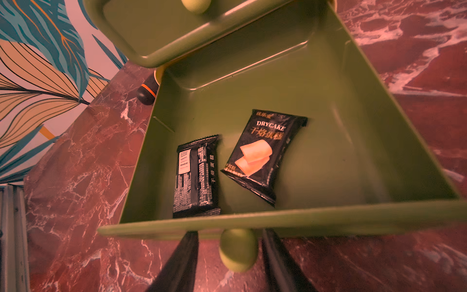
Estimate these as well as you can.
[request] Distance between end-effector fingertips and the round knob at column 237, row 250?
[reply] That's about 7 mm.
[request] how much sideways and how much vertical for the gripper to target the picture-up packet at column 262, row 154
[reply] Move the gripper 27 mm to the right and 17 mm up.
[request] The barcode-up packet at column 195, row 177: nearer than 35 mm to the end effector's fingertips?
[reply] No
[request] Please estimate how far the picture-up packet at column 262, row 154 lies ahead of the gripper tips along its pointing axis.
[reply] 60 mm or so.
